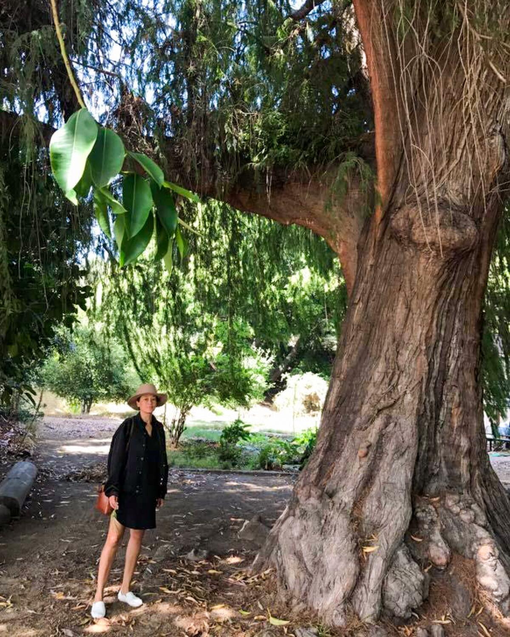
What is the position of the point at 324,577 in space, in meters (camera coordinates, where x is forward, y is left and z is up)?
(3.58, -0.42, -1.57)

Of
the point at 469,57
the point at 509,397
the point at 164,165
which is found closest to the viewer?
the point at 469,57

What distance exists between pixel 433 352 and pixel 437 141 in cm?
146

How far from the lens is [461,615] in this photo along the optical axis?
3484 mm

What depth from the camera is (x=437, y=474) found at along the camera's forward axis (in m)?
4.11

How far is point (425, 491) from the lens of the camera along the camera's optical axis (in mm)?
4047

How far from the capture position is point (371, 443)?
13.1 ft

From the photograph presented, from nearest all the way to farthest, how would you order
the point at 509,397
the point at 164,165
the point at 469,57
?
the point at 469,57, the point at 164,165, the point at 509,397

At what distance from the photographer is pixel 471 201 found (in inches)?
159

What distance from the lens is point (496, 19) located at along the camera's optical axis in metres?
3.35

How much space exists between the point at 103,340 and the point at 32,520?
7.22 feet

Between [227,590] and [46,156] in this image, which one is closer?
[227,590]

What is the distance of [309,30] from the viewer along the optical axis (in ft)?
17.7

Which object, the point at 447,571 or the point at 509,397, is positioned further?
the point at 509,397

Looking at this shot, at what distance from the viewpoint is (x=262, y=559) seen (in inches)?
162

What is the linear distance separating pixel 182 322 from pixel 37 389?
1334 cm

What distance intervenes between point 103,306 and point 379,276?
11.1ft

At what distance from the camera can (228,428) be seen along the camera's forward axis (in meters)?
12.6

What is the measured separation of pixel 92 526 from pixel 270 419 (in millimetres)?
17362

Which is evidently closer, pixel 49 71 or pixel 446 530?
pixel 446 530

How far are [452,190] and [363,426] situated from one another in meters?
1.73

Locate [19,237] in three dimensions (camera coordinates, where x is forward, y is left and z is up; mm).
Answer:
(4824, 1929, 663)

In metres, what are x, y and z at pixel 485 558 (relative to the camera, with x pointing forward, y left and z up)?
(3.68, -1.44, -1.50)
